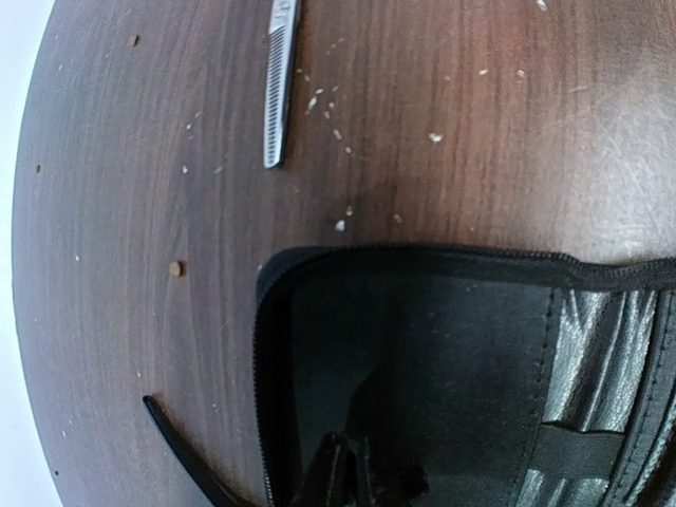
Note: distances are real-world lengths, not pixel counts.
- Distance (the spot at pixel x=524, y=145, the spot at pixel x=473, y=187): 2 cm
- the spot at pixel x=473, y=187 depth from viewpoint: 10 cm
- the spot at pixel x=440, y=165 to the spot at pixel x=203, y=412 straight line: 16 cm
